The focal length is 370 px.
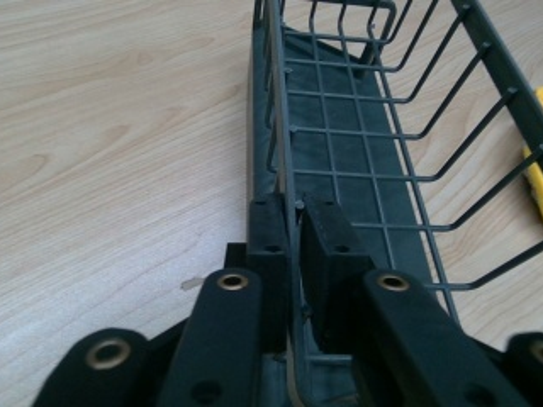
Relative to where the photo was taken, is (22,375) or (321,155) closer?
(22,375)

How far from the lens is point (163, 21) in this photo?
0.979ft

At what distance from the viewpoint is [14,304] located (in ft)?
0.55

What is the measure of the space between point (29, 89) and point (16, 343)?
0.548 ft

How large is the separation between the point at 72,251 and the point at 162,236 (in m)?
0.05

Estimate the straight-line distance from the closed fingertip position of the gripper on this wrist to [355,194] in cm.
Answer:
10.1

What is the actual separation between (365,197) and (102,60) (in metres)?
0.21

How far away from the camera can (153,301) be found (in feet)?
0.59

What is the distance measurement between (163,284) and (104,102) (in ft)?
0.44

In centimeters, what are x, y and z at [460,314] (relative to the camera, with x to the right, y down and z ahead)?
(9.9, 5.8, 19.7)

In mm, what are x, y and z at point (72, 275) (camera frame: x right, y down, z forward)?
(-99, 36, 178)

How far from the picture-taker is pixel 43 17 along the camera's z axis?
0.28m

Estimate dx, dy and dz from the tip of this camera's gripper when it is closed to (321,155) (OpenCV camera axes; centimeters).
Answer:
(2.4, -3.6, 10.2)

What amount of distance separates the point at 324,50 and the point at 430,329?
238mm

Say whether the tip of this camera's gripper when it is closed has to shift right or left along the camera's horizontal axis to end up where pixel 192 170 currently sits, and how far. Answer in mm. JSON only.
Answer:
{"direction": "left", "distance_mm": 52}

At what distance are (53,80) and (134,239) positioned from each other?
139mm

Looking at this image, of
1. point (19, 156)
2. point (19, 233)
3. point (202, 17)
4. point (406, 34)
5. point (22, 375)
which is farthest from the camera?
point (406, 34)

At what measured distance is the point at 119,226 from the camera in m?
0.20

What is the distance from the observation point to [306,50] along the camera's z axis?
252 millimetres

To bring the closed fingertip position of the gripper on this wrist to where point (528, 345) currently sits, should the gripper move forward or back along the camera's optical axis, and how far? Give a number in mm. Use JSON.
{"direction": "back", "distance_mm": 55}

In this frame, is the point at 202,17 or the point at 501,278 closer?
the point at 501,278

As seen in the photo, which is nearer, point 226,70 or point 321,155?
point 321,155

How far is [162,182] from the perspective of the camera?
21.4 centimetres

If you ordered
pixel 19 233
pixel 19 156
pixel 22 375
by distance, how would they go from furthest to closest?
pixel 19 156
pixel 19 233
pixel 22 375

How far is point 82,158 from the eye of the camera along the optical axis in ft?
0.70

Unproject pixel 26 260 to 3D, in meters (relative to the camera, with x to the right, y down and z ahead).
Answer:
(-0.123, 0.029, 0.178)

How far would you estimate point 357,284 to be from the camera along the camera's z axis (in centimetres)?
7.5
